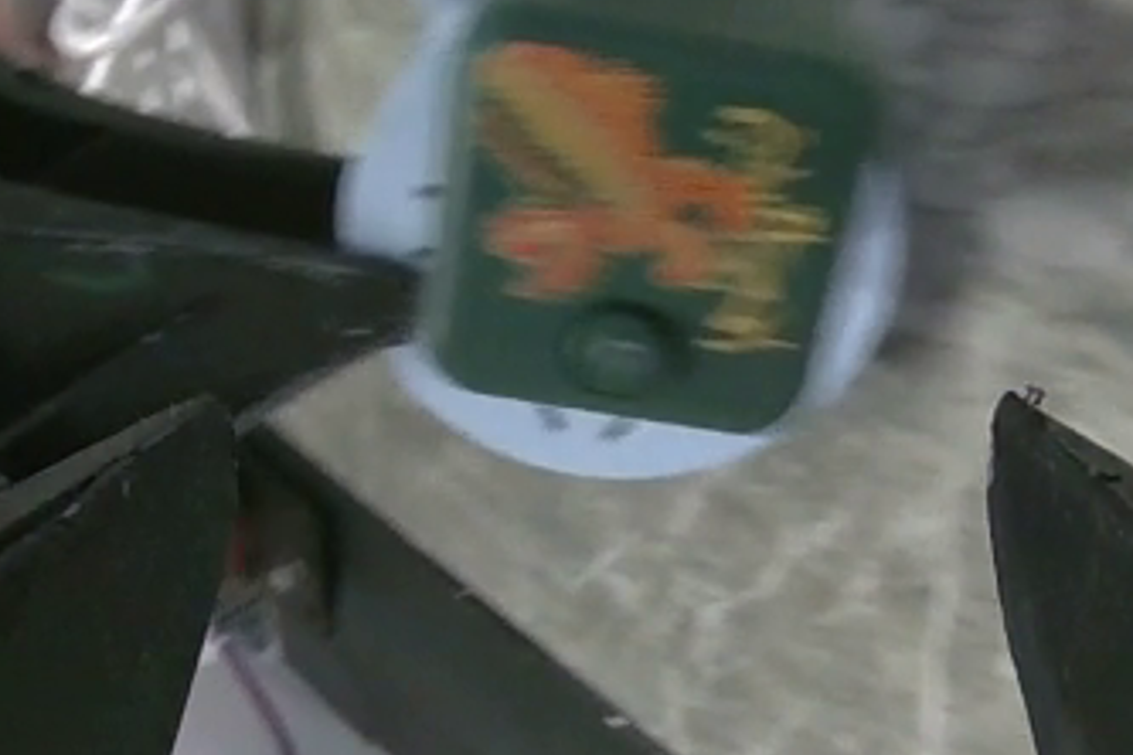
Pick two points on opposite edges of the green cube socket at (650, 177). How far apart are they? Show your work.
True size ≈ 5.1 cm
Opposite edges: (453, 149), (850, 207)
Apparent size = √((850 − 453)² + (207 − 149)²) = 401 px
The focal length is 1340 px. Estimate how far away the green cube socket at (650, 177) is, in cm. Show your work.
Depth = focal length × true size ÷ apparent size = 1340 × 5.1 ÷ 401 = 17.0 cm
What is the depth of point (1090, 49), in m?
0.223
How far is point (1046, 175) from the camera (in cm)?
23.8
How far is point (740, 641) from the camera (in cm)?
35.0
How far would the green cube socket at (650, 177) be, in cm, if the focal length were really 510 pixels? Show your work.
Depth = focal length × true size ÷ apparent size = 510 × 5.1 ÷ 401 = 6.5 cm
